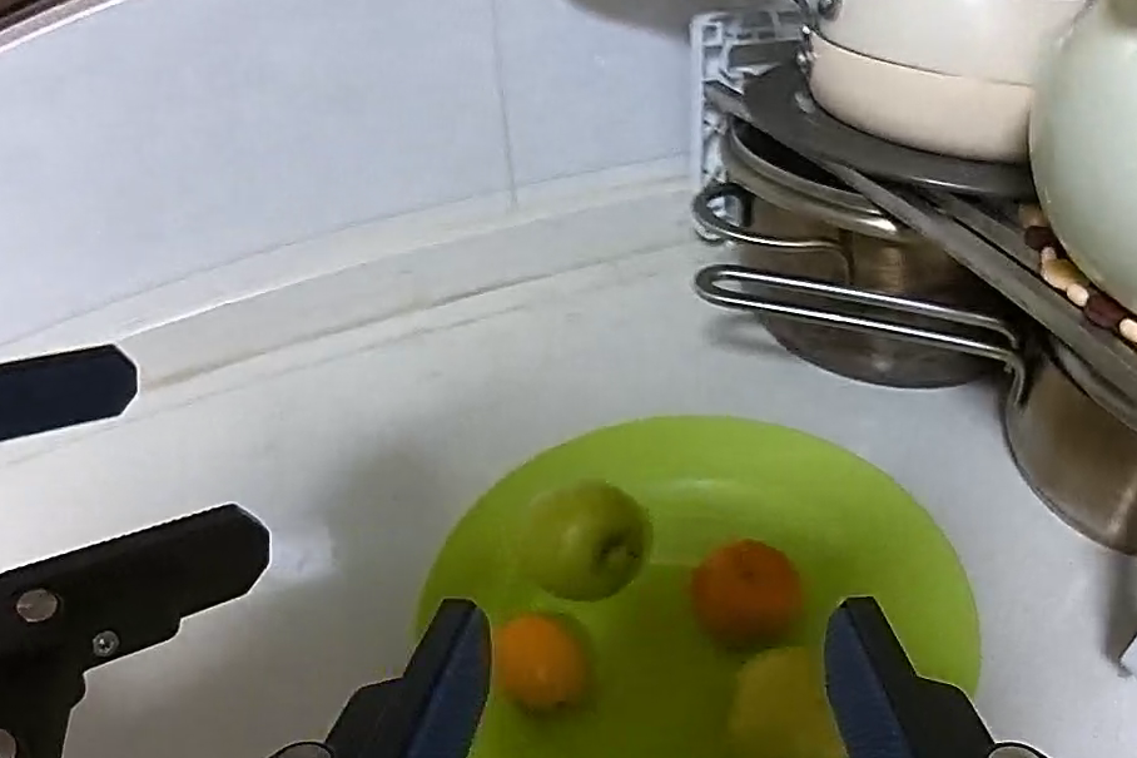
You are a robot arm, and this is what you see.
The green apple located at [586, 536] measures 5.1 cm across.
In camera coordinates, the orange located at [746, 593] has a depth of 27.9 cm.
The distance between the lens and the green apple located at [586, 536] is 28.9 cm.
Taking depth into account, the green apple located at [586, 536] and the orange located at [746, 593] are 6.4 cm apart.
